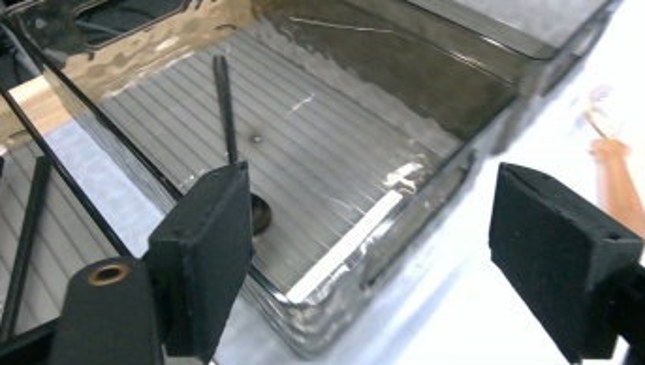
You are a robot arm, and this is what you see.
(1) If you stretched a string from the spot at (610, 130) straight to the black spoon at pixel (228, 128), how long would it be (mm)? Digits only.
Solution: 268
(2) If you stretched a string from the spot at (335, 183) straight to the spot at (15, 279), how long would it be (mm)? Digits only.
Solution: 175
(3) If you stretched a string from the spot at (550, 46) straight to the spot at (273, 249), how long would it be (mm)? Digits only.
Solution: 287
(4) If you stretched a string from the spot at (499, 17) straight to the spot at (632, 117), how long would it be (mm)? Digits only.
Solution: 138
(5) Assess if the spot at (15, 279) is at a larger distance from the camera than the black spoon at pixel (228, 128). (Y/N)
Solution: N
